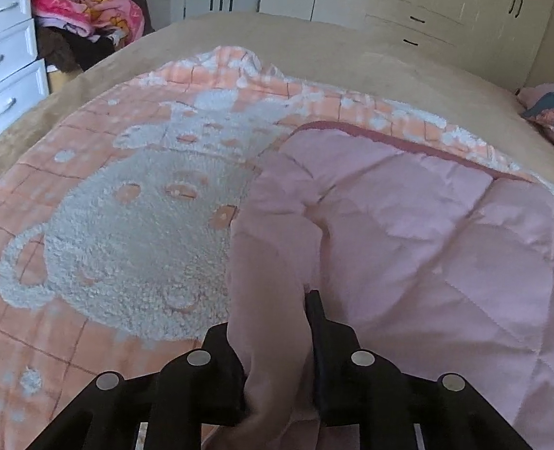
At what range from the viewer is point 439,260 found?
6.10 inches

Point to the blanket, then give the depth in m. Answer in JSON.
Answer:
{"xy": [94, 231], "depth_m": 0.211}

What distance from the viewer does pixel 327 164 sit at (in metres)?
0.19

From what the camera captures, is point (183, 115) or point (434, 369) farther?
point (183, 115)

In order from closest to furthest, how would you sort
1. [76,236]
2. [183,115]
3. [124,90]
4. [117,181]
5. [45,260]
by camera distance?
[45,260]
[76,236]
[117,181]
[183,115]
[124,90]

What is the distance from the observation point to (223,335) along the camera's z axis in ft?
0.29

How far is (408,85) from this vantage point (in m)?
0.64

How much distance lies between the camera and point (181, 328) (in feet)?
0.58

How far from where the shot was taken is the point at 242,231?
5.23 inches

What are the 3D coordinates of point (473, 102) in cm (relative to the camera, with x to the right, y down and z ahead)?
(59.7, -37.5, 71.4)

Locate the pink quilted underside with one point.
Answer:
(449, 261)

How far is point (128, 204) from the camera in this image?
0.24 m

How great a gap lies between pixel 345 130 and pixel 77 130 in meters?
0.31

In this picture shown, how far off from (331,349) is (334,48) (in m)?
0.88

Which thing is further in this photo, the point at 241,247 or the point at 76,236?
the point at 76,236

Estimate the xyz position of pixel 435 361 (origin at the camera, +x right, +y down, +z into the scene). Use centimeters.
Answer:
(7.1, 6.1, 11.1)

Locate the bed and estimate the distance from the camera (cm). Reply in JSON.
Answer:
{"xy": [328, 42], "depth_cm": 81.6}

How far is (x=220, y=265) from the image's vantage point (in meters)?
0.22

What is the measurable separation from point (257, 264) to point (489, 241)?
163 mm

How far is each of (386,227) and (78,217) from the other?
239 mm
